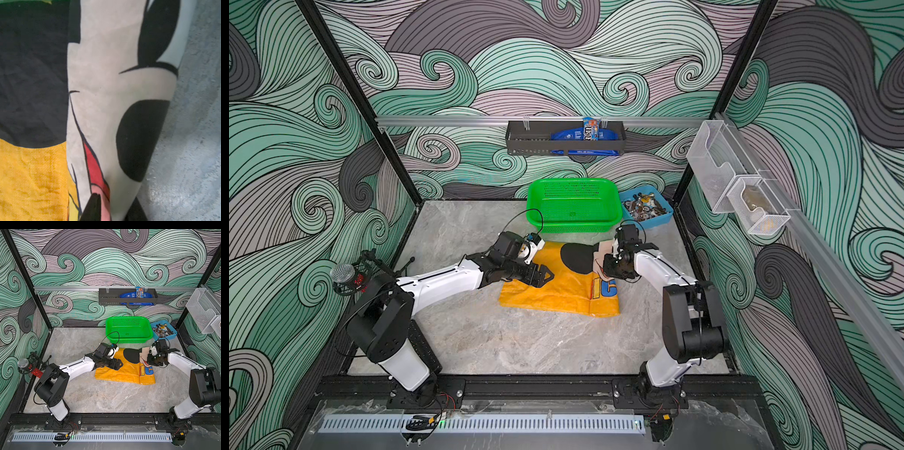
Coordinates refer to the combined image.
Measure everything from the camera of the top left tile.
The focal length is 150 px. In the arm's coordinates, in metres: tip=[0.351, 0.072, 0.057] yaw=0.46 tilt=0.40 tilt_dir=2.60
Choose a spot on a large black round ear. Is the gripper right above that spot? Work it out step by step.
Large black round ear: pixel (8, 77)
Spot straight below the gripper: (120, 164)
Gap right in the picture ≈ -0.121 m
Gap up in the picture ≈ 0.081 m
Picture right, in the arm's axes = (cos(yaw), sin(yaw)) = (cos(0.46), sin(0.46)) = (0.896, 0.444)
Picture up, in the arm's axes = (-sin(yaw), cos(yaw)) = (-0.444, 0.896)
Move = gap right × picture right + gap up × picture up = -0.121 × (0.896, 0.444) + 0.081 × (-0.444, 0.896) = (-0.144, 0.019) m
New position = tip + move = (0.351, 0.072) + (-0.144, 0.019) = (0.207, 0.091) m
Distance to move = √((-0.144)² + 0.019²) = 0.145 m
Lined up (within 0.02 m)? 0.145 ≥ 0.02, so no
